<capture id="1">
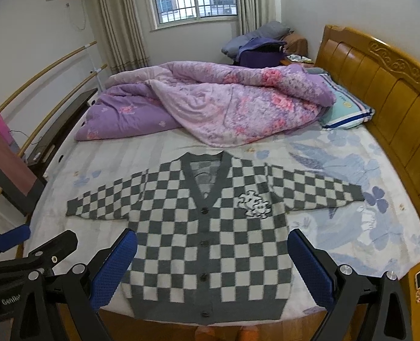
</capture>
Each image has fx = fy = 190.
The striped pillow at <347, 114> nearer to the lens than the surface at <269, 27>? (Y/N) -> Y
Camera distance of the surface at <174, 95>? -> 0.99 metres.
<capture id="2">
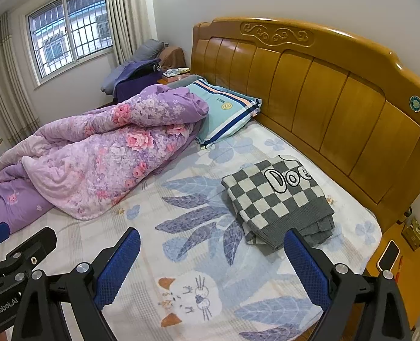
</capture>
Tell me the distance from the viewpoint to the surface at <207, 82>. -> Looks like 1.35 metres.
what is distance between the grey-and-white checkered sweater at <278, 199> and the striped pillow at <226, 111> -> Best guess: 0.57 metres.
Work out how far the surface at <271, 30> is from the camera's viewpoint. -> The depth is 0.71 metres.
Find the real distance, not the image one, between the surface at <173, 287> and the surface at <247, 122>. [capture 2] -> About 0.89 metres.
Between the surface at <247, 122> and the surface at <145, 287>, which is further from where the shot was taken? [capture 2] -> It would be the surface at <247, 122>.
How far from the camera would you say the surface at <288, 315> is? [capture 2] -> Roughly 0.38 metres.
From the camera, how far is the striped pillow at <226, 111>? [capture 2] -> Looks like 0.97 metres.
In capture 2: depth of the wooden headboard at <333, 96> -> 0.58 metres from the camera.
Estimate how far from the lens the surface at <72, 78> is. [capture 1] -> Its depth is about 1.92 metres.
